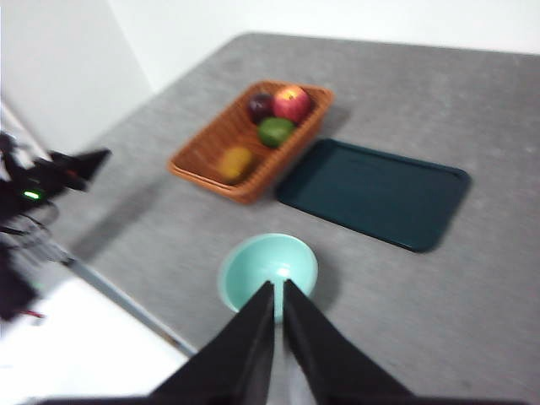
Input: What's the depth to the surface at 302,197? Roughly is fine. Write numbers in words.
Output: Six hundred thirteen millimetres.
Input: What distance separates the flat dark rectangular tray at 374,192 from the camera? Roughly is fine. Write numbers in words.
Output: Five hundred eighty-four millimetres.
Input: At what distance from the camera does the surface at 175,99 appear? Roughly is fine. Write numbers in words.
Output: Nine hundred forty-two millimetres.
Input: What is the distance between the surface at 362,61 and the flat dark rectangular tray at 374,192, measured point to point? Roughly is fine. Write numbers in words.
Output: Four hundred fourteen millimetres.
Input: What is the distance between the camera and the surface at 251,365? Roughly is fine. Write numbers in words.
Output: Seventy-seven millimetres.
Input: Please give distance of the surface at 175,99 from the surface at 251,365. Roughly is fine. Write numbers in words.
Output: Nine hundred forty-three millimetres.
